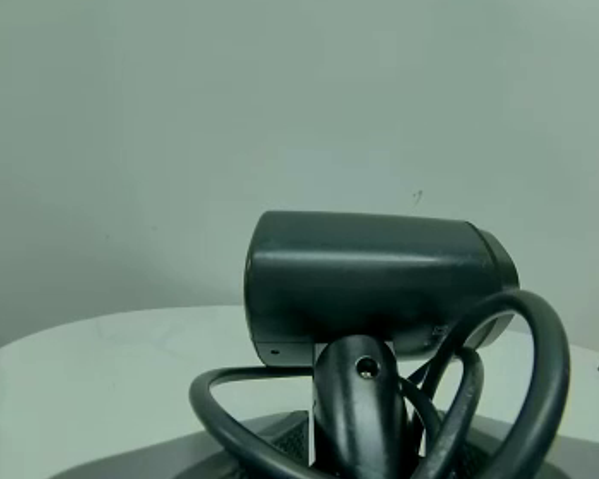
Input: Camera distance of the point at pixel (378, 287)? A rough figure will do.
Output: 0.10 m.
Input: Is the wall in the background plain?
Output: Yes, the wall is plain apart from a few small marks.
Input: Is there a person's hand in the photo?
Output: No, there is no hand in view.
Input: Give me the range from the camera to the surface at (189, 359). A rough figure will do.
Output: 0.32 m.
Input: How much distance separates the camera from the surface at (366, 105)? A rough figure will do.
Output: 0.38 m.
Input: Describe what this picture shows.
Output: A black cylindrical device on a short stand, with a thick black cable looped around it, is in front of a round white tabletop and a plain pale wall.
